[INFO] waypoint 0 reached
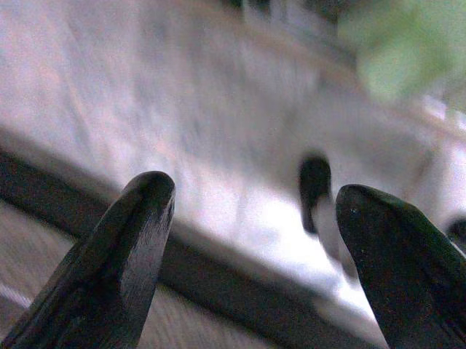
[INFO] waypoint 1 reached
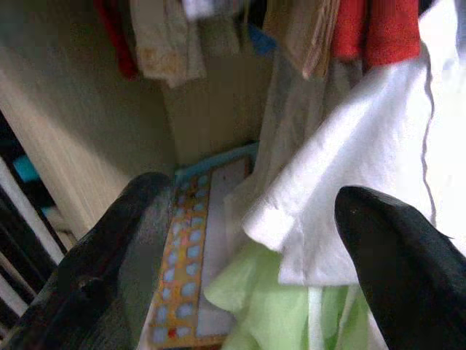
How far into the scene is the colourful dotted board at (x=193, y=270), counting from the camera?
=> ~22.3 in
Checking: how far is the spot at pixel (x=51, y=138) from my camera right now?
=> ~13.7 in
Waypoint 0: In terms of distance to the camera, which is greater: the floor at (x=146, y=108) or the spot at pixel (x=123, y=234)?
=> the floor at (x=146, y=108)
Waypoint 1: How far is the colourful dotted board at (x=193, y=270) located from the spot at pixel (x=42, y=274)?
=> ~12.3 in
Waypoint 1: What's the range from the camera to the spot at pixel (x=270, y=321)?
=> ~12.9 in
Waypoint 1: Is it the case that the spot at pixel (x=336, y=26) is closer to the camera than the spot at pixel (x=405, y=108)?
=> yes
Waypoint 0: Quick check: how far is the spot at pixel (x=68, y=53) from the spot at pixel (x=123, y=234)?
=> ~29.1 in
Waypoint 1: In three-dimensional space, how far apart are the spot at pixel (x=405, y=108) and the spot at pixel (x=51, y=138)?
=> ~14.3 in
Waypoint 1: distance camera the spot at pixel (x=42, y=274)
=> ~11.2 in
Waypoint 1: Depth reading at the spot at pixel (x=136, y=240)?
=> ~2.6 in
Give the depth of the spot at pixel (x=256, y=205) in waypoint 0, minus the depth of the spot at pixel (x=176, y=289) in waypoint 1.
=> 4.1 in
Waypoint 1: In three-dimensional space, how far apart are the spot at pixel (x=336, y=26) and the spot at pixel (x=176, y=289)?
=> ~20.8 in
